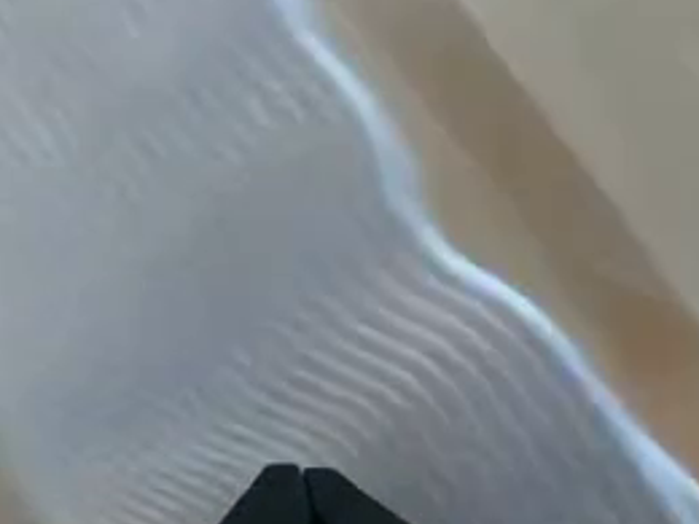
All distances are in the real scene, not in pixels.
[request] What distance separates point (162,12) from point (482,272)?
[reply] Between point (162,12) and point (482,272), the distance is 52 mm.
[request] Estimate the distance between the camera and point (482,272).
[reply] The camera's distance to point (482,272) comes out to 116 mm.
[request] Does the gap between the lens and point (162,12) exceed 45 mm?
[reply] Yep
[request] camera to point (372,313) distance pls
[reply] The image puts point (372,313) at a depth of 107 mm.
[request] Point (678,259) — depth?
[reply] From the look of it, point (678,259) is 112 mm from the camera.
